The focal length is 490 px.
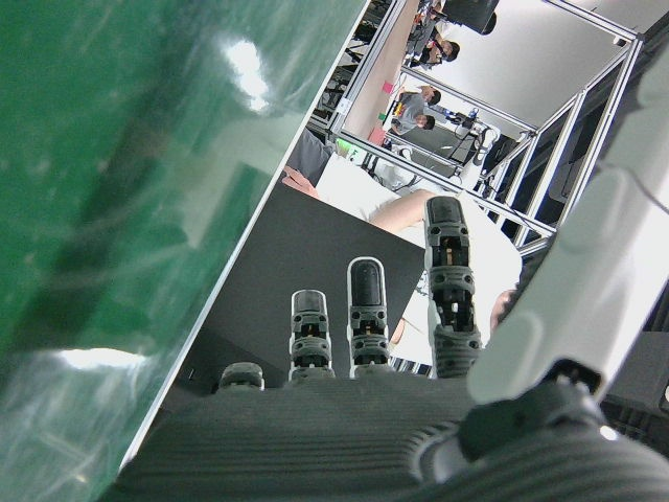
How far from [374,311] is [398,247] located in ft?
1.15

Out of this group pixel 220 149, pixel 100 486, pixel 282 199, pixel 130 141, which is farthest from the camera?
pixel 282 199

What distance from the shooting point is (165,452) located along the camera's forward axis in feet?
0.24

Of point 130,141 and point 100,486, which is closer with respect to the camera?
point 130,141

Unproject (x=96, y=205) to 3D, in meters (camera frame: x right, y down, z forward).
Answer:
(-0.048, -0.010, 0.097)

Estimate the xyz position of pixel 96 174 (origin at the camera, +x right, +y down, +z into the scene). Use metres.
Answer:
(-0.045, -0.015, 0.091)

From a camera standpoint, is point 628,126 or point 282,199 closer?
point 628,126

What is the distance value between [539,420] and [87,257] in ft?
0.30

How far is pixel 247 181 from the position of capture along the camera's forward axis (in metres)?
0.20

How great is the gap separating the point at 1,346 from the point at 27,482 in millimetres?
65

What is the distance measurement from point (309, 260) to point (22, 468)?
1.568 feet

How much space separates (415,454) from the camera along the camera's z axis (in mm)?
68

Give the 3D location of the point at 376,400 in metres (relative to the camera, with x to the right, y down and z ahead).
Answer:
(0.007, 0.025, 0.083)

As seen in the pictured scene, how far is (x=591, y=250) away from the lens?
2.61 inches

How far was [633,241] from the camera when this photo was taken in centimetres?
6.5

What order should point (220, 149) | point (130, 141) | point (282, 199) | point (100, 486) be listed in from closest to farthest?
point (130, 141) → point (220, 149) → point (100, 486) → point (282, 199)

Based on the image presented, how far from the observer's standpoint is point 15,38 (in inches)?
2.33

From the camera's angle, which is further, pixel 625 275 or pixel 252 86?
pixel 252 86

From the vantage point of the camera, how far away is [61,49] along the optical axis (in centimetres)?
6.7

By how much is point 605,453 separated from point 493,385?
0.02 meters

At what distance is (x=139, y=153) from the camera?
0.10m

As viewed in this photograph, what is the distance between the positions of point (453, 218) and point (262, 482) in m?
0.13

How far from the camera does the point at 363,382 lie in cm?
8.9
